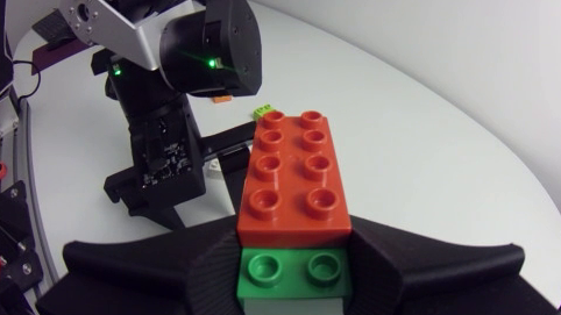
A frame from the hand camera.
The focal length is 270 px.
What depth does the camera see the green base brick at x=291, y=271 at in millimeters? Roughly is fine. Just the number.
68
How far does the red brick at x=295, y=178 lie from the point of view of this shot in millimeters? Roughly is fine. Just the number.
85
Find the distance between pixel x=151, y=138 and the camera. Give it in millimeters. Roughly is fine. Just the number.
182
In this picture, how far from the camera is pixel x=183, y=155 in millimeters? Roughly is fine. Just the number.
183
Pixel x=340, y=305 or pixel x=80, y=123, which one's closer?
pixel x=340, y=305
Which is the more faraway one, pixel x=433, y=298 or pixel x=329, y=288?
pixel x=329, y=288
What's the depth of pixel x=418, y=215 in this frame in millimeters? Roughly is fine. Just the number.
345
